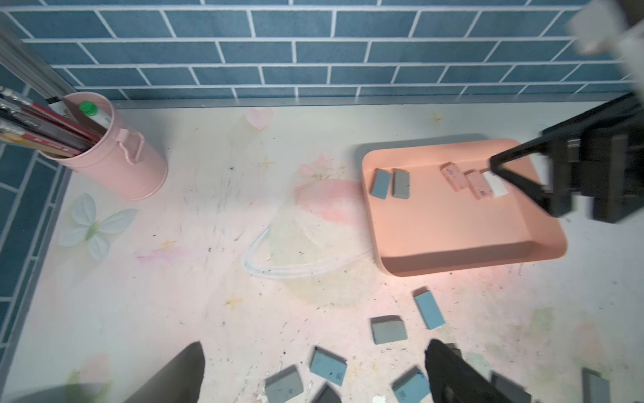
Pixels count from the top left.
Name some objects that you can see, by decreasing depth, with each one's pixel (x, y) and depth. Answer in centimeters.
- blue rectangular block: [248, 75]; 42.5 cm
- blue rectangular block: [102, 76]; 41.9 cm
- blue rectangular block: [307, 52]; 39.0 cm
- blue rectangular block: [199, 52]; 38.6 cm
- blue rectangular block: [382, 180]; 38.0 cm
- blue rectangular block: [66, 53]; 37.9 cm
- blue rectangular block: [530, 23]; 36.3 cm
- pink tray: [439, 228]; 36.2 cm
- blue rectangular block: [441, 24]; 35.7 cm
- blue rectangular block: [356, 24]; 35.3 cm
- blue rectangular block: [276, 24]; 35.0 cm
- blue rectangular block: [201, 23]; 34.8 cm
- blue rectangular block: [129, 24]; 34.4 cm
- blue rectangular block: [65, 24]; 34.1 cm
- blue rectangular block: [431, 314]; 31.7 cm
- pink metal bucket: [122, 162]; 30.3 cm
- blue rectangular block: [324, 364]; 29.4 cm
- blue rectangular block: [414, 387]; 28.8 cm

